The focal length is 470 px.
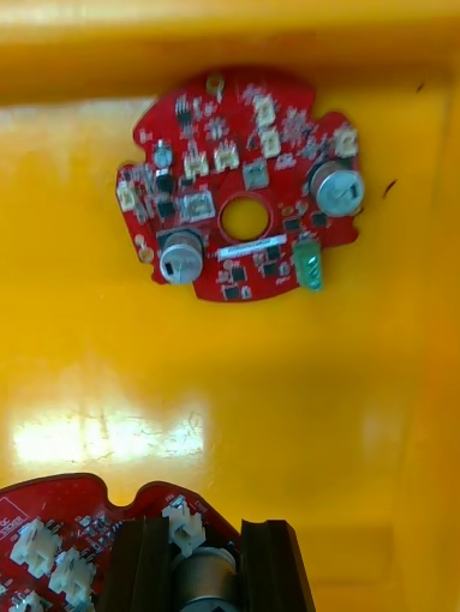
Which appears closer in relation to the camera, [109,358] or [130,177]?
[130,177]

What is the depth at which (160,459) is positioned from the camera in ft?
0.783

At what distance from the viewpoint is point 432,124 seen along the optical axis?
18.0cm

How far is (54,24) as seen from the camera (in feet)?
0.363

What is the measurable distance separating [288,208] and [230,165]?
3.0cm

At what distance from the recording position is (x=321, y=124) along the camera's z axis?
0.169 metres

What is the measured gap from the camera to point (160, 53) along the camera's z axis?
13.3 centimetres

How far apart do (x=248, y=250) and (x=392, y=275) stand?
0.063 meters

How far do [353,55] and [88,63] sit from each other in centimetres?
8.2

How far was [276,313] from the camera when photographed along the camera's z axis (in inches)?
8.22

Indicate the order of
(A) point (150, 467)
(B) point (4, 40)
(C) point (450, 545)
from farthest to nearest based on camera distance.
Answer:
(A) point (150, 467), (C) point (450, 545), (B) point (4, 40)

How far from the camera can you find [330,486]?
0.807 feet

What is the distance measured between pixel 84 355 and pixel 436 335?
0.155 m

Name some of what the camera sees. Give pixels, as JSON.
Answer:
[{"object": "round red circuit board", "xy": [16, 552]}]

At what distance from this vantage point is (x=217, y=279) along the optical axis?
198mm

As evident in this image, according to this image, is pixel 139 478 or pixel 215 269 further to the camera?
pixel 139 478

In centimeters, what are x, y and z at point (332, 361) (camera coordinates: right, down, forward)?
(4.7, 2.6, 21.8)

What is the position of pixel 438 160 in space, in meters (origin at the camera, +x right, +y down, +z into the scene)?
(0.080, -0.056, 0.185)
